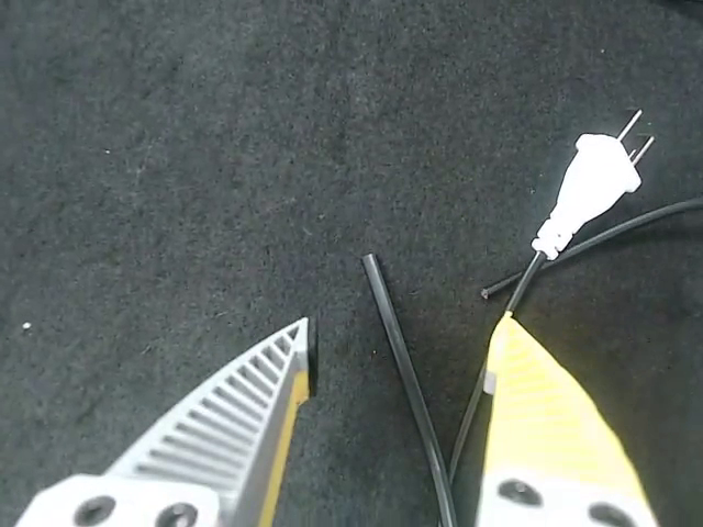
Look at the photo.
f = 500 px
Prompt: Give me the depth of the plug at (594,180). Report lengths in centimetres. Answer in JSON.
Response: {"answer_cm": 15.4}

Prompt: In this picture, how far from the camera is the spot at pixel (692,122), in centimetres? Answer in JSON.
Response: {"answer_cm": 17.4}

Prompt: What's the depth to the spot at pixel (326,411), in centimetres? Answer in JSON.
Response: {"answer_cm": 15.9}

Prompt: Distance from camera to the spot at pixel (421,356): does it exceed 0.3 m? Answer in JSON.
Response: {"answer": false}

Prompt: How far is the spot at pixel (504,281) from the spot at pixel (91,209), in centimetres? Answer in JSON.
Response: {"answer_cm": 14.1}

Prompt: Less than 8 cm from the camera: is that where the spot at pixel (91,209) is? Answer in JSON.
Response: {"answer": false}

